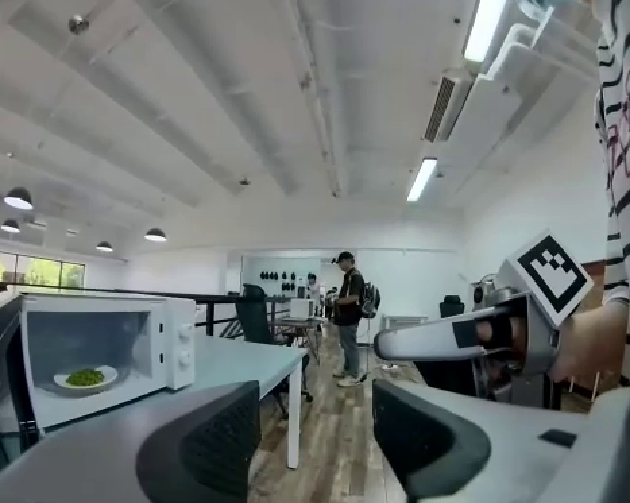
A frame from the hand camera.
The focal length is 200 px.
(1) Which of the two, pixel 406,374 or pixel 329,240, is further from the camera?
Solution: Pixel 329,240.
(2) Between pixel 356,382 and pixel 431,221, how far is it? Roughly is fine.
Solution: 4.0 m.
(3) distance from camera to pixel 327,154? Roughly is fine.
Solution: 3.4 m.
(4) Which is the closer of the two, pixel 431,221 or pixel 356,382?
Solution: Pixel 356,382.
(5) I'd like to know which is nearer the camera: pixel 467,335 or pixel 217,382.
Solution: Pixel 467,335.
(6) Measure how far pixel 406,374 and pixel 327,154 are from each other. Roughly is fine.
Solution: 3.7 m.
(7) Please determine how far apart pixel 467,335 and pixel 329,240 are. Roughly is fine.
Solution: 4.8 m.
